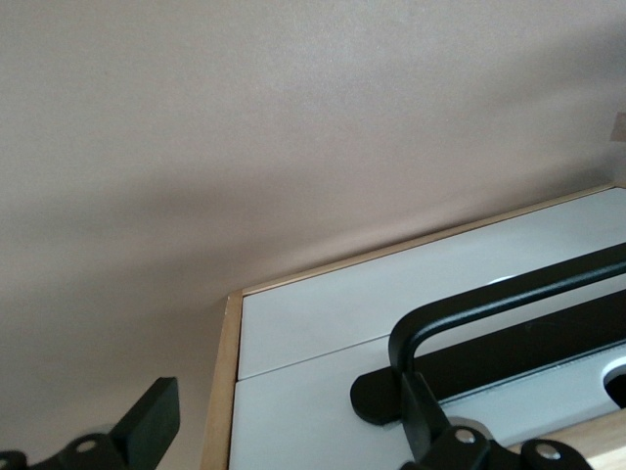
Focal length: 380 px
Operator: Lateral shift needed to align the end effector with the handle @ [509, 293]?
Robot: Right: 8.6 cm.
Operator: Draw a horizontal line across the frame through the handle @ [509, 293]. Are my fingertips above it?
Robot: No.
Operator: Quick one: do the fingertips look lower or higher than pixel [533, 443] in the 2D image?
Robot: Higher.
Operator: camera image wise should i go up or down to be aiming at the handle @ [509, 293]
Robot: Up.
